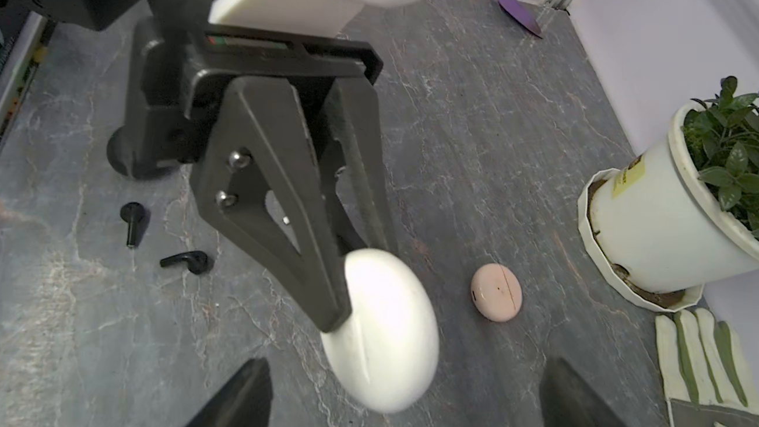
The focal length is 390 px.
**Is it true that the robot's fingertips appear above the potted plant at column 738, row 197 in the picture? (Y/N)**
N

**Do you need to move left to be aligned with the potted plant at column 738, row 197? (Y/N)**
N

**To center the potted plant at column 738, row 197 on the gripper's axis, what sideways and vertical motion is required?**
right 26.2 centimetres, then down 7.7 centimetres

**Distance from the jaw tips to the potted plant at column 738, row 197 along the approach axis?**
19.5 centimetres

